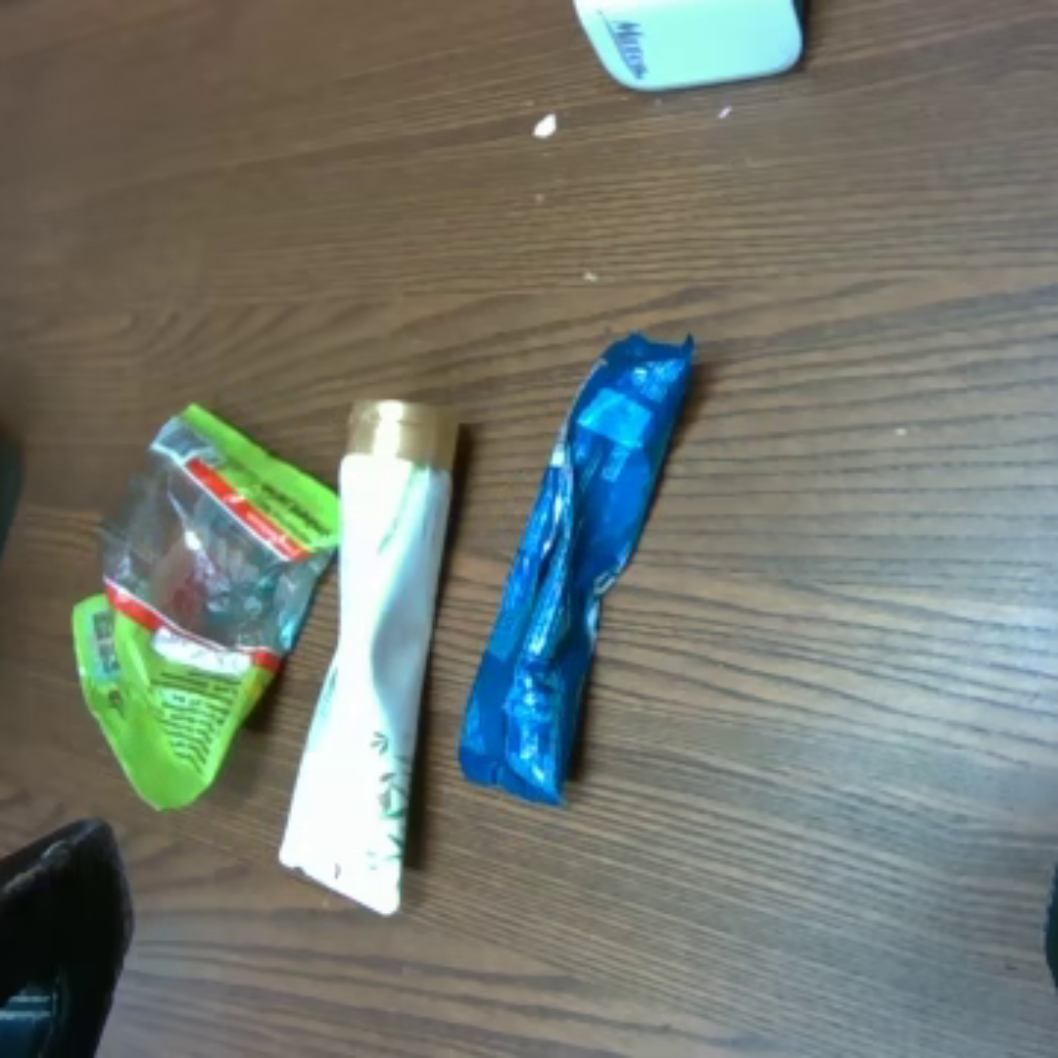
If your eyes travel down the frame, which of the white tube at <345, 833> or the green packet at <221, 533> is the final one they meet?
The white tube
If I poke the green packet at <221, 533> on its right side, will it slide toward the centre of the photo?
No
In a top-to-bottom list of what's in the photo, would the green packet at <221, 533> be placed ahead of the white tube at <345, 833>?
Yes
